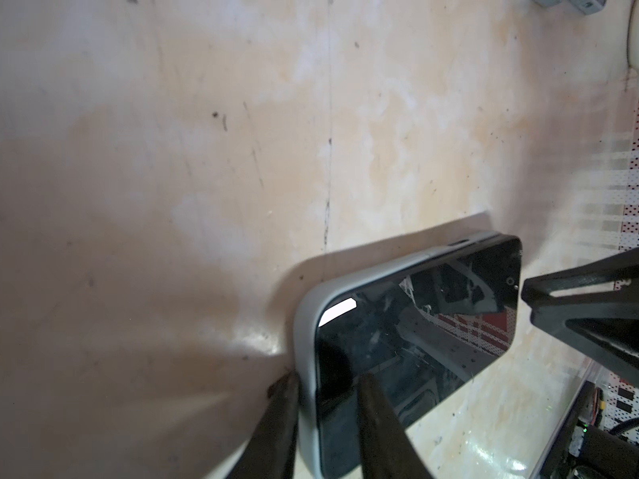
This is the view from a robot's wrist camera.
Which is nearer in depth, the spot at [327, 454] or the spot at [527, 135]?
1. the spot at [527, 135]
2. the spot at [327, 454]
2. the spot at [327, 454]
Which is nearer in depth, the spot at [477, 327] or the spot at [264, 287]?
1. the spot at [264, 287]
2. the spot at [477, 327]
1. the spot at [264, 287]
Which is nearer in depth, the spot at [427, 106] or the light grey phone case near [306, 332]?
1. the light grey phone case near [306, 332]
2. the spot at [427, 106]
1. the light grey phone case near [306, 332]
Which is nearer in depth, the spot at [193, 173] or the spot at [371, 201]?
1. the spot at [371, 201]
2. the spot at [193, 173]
2. the spot at [193, 173]
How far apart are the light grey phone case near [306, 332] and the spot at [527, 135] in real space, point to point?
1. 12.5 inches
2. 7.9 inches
2. 7.9 inches
